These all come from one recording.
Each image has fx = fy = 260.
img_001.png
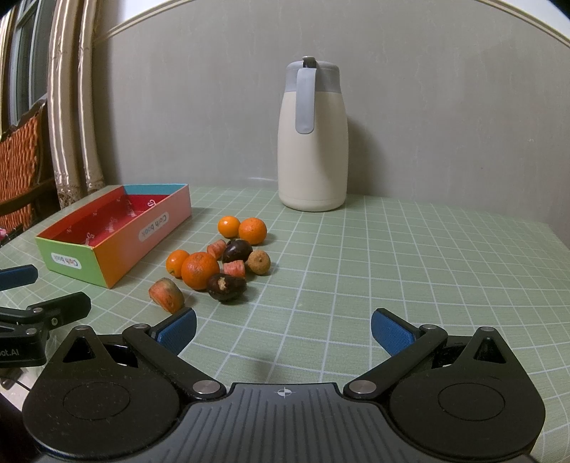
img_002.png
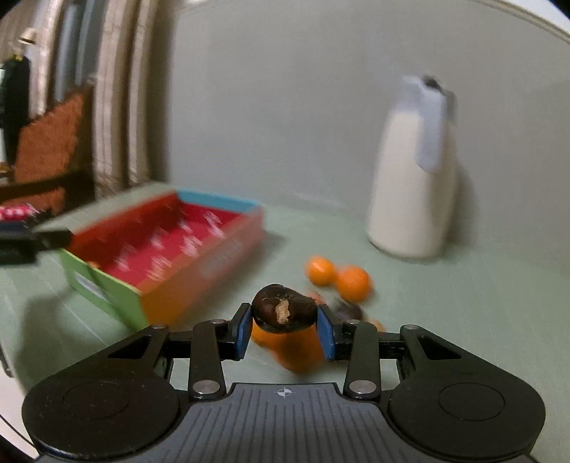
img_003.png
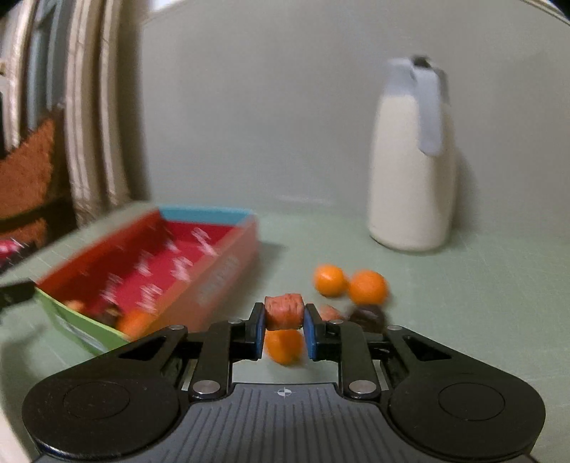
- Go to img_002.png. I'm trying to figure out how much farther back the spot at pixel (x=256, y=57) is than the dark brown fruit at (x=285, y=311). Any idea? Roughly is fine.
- 37 centimeters.
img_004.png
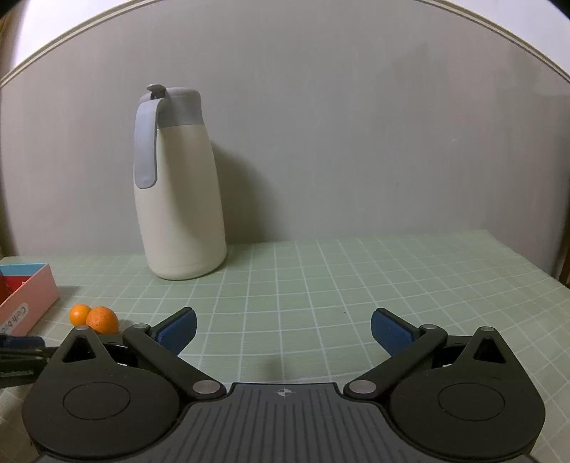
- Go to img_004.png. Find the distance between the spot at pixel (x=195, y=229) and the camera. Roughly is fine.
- 34 centimeters.
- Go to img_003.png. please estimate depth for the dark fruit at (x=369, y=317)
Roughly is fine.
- 19 centimeters.
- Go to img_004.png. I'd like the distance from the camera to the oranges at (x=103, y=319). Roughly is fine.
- 23 centimeters.
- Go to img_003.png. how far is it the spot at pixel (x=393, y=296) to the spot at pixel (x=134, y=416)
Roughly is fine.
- 27 centimeters.
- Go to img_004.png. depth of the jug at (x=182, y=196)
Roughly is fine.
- 32 centimeters.
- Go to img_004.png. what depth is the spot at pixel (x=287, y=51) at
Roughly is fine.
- 38 centimeters.
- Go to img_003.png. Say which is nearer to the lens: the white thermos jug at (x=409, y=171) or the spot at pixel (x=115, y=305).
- The spot at pixel (x=115, y=305).
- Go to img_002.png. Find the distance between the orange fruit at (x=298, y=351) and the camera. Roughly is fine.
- 18 centimeters.
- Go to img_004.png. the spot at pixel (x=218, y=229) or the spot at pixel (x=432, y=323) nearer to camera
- The spot at pixel (x=432, y=323).
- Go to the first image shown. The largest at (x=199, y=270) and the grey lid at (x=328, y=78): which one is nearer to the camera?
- The largest.
